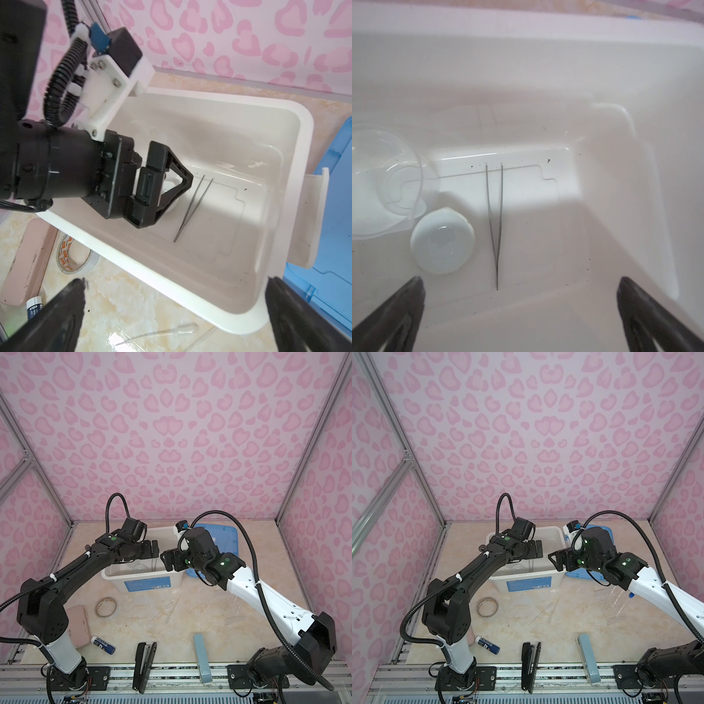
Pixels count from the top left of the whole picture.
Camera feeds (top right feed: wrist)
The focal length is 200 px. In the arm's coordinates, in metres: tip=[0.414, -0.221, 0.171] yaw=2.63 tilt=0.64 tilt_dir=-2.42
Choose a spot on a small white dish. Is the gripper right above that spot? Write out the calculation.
Small white dish: pixel (442, 241)
Where the gripper would land: (487, 237)
Offset right in the image ≈ -0.051 m
Offset up in the image ≈ 0.000 m
Image right, in the arm's axes = (cos(yaw), sin(yaw)) = (cos(2.63), sin(2.63)) = (-0.872, 0.490)
Image up, in the arm's axes = (-sin(yaw), cos(yaw)) = (-0.490, -0.872)
Move = offset right × image right + offset up × image up = -0.051 × (-0.872, 0.490) + 0.000 × (-0.490, -0.872) = (0.044, -0.025) m
Goal = tip + move = (0.414, -0.221) + (0.044, -0.025) = (0.458, -0.246) m
Length of the move = √(0.044² + (-0.025)²) = 0.051 m
Lined up (within 0.02 m)? 0.051 ≥ 0.02, so no
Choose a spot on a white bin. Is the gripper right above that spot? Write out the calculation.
White bin: pixel (610, 27)
Where the gripper would land: (487, 237)
Offset right in the image ≈ 0.046 m
Offset up in the image ≈ 0.122 m
Image right, in the arm's axes = (cos(yaw), sin(yaw)) = (cos(2.63), sin(2.63)) = (-0.872, 0.490)
Image up, in the arm's axes = (-sin(yaw), cos(yaw)) = (-0.490, -0.872)
Move = offset right × image right + offset up × image up = 0.046 × (-0.872, 0.490) + 0.122 × (-0.490, -0.872) = (-0.100, -0.084) m
Goal = tip + move = (0.414, -0.221) + (-0.100, -0.084) = (0.314, -0.305) m
Length of the move = √((-0.100)² + (-0.084)²) = 0.131 m
Lined up (within 0.02 m)? 0.131 ≥ 0.02, so no
